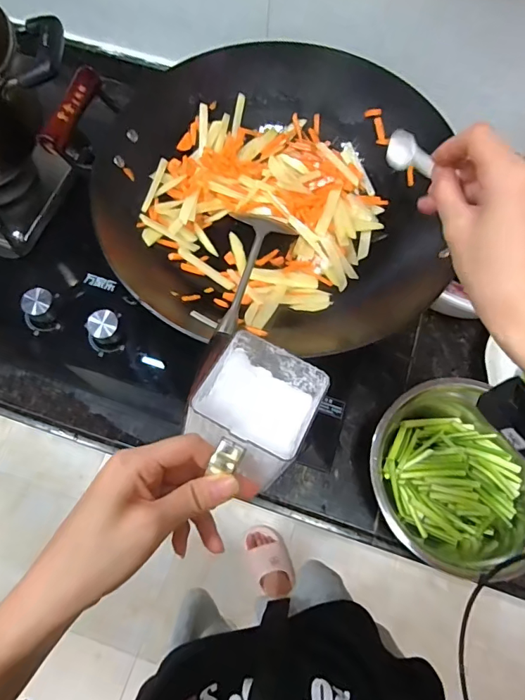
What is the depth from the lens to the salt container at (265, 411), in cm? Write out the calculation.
Edge pixels: (314, 367), (246, 491)
Actual size parallel to the image plane: about 10.2 cm
Size in pixels = sqrt((314 - 246)^2 + (491 - 367)^2) = 141 px
Focal length: about 450 px
Depth = focal length * actual size / size in pixels = 450 * 10.2 / 141 = 32.6 cm
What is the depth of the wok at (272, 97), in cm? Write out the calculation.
Edge pixels: (93, 224), (439, 224)
Actual size parallel to the image plane: about 42.3 cm
Size in pixels = 439 - 93 = 346 px
Depth = focal length * actual size / size in pixels = 450 * 42.3 / 346 = 55.0 cm
